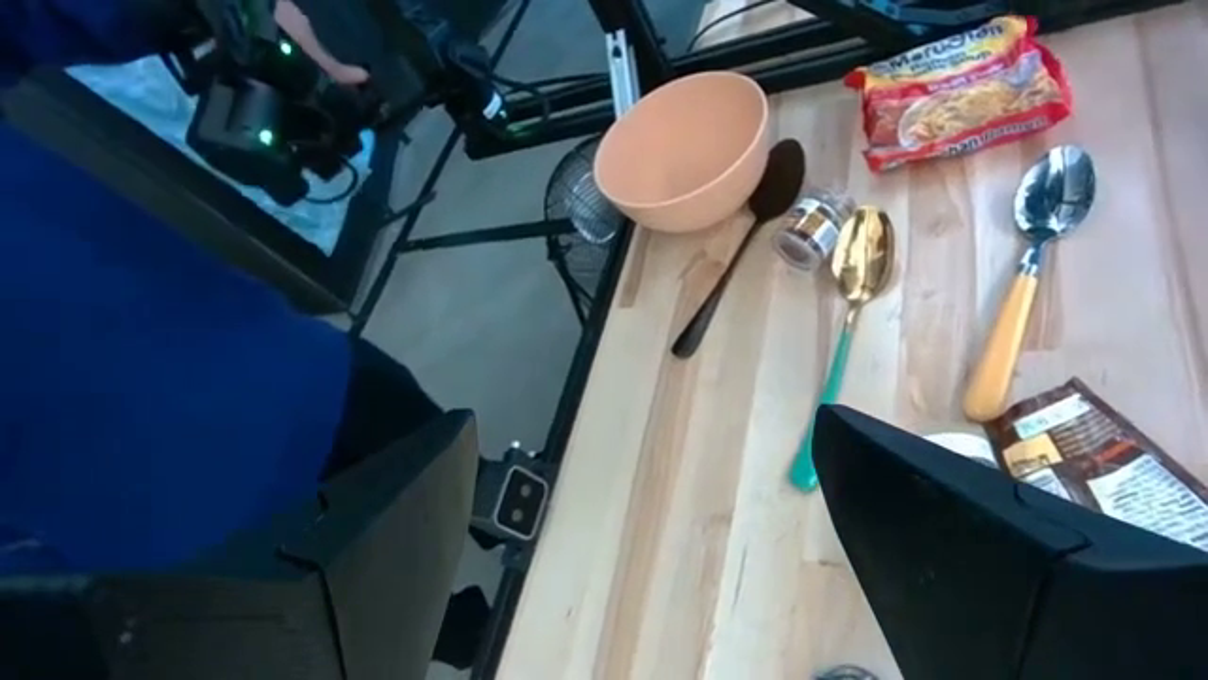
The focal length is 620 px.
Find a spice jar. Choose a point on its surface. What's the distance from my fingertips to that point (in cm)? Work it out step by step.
Where the fingertips would meet: pixel (660, 439), depth ~ 10.9 cm
Spice jar: pixel (812, 223), depth ~ 43.0 cm
Ahead = object depth - fingertip depth = 43.0 - 10.9 = 32.1 cm
Right of the fingertips ~ 13.8 cm
Down from the fingertips ~ -9.6 cm
Distance = sqrt(ahead**2 + right**2 + down**2) = sqrt(32.1**2 + 13.8**2 + (-9.6)**2) = 36.2 cm
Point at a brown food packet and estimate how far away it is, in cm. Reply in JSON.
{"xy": [1071, 446], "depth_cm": 29.4}
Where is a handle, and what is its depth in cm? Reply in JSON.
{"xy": [988, 390], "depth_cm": 34.8}
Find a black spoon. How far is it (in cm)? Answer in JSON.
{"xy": [778, 189], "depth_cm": 50.0}
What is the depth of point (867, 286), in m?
0.413
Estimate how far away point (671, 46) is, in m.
0.709
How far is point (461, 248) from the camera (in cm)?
225.5
